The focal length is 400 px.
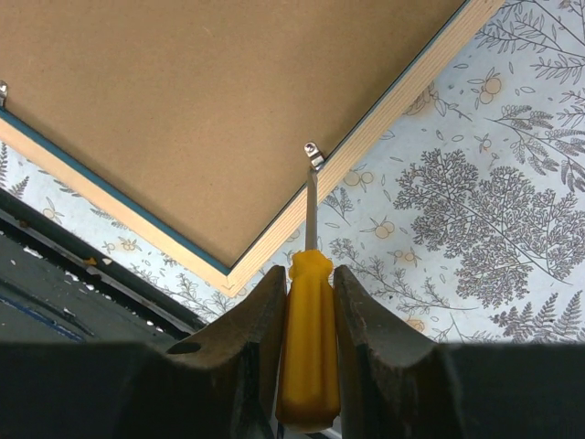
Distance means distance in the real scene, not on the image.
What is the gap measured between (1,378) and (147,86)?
0.821ft

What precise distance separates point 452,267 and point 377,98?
0.14m

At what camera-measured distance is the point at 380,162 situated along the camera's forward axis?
270 millimetres

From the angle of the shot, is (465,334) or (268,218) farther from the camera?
(465,334)

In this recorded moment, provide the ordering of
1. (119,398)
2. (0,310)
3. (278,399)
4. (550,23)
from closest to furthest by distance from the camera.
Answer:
(119,398), (278,399), (550,23), (0,310)

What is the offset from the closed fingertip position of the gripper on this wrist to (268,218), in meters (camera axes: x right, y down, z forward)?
(-0.024, -0.021, 0.136)

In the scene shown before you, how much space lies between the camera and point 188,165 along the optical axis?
27.4cm

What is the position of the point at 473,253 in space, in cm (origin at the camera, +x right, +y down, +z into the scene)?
(13.6, 2.6, 29.0)

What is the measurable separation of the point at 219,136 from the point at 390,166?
0.12 meters

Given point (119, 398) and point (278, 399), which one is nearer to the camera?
point (119, 398)

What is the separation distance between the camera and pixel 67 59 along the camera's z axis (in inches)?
9.96

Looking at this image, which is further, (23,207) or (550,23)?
(23,207)

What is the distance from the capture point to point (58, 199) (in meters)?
0.31

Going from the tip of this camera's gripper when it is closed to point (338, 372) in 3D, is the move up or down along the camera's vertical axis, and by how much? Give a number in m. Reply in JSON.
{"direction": "down", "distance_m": 0.022}

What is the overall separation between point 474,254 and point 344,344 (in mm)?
225

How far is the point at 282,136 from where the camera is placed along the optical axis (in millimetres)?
259

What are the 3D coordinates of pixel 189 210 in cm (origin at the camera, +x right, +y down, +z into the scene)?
(-7.4, -0.6, 28.8)

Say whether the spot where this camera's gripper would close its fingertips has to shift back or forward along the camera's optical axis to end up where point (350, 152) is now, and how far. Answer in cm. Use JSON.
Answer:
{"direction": "forward", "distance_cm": 10.0}

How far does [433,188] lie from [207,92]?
0.541 ft

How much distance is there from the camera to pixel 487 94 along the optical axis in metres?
0.24

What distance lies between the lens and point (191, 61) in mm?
246

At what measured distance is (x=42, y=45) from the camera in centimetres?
25.1

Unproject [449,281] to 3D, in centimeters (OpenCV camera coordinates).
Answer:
(12.2, 4.8, 30.1)

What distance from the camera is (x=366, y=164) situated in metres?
0.27

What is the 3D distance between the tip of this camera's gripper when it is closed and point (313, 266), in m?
0.01

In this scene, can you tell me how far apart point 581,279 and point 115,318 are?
0.38m

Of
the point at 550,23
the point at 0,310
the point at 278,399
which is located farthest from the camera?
the point at 0,310
